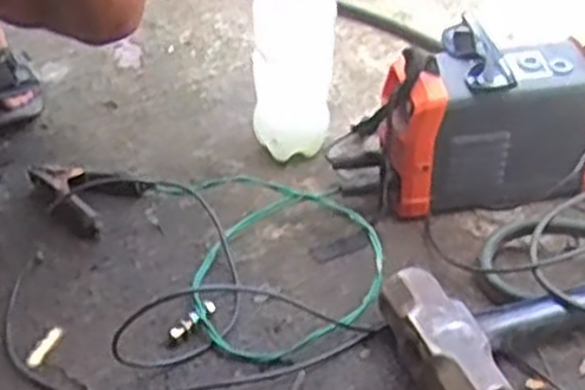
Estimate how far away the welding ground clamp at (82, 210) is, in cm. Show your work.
Edge pixels: (29, 167), (98, 237)
Actual size ≈ 11.3 cm
Apparent size = √((98 − 29)² + (237 − 167)²) = 98 px
Focal length ≈ 880 px
Depth = focal length × actual size ÷ apparent size = 880 × 11.3 ÷ 98 = 101.5 cm
